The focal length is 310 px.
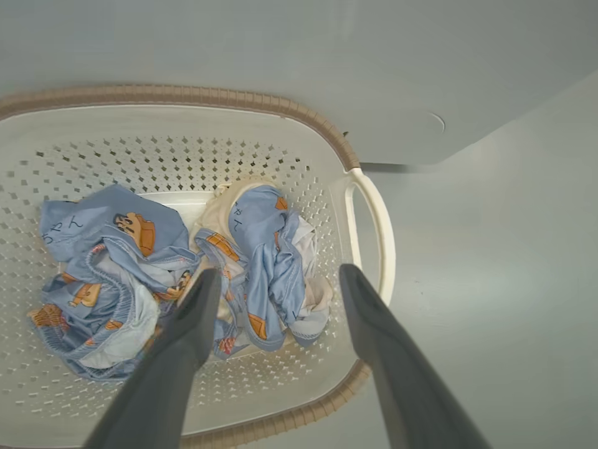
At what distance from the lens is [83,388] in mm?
231

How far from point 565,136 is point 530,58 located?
1.634ft

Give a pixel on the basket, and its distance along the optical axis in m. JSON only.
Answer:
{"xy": [136, 94], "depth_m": 0.198}

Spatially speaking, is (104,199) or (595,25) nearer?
(595,25)

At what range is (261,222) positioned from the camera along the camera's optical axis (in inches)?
10.34

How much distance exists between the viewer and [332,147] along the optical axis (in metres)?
0.240

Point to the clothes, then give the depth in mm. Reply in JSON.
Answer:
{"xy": [123, 274], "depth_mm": 220}

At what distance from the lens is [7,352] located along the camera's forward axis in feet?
0.648

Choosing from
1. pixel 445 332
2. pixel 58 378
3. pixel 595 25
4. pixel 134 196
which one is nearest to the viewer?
pixel 595 25

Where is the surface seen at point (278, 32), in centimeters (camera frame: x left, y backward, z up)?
(1.1, -16.7, 10.7)

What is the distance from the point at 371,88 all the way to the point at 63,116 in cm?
21.7

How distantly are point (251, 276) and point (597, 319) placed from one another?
0.584 metres

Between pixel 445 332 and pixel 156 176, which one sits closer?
pixel 156 176

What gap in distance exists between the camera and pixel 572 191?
1.815 feet

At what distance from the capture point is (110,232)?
0.742ft

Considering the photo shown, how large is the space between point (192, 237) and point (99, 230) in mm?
89

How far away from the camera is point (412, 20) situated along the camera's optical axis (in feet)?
0.552

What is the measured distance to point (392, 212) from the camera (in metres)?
0.418

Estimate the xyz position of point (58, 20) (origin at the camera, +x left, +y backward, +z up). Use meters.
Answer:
(0.122, -0.139, 0.104)
